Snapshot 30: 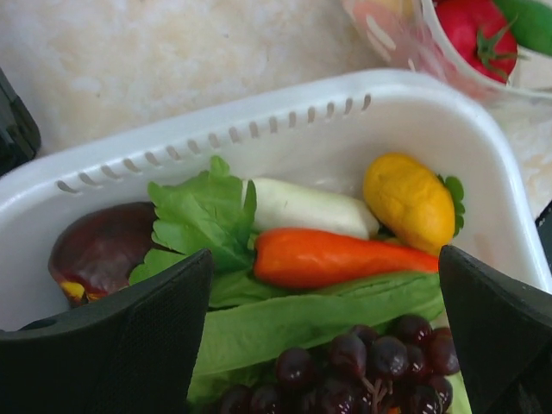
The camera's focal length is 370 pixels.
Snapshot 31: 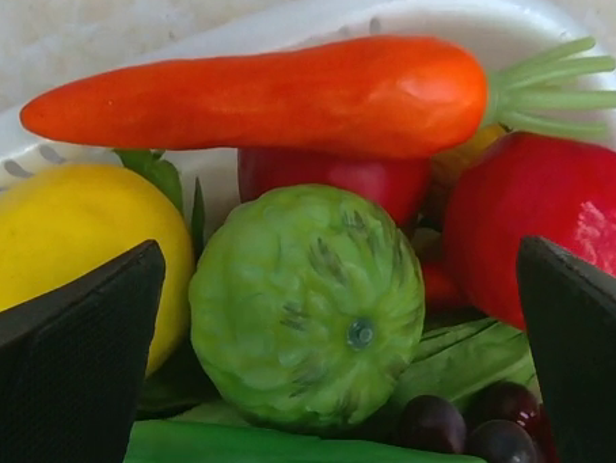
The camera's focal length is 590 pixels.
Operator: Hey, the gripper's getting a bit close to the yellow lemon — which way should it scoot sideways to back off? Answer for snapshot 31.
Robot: right
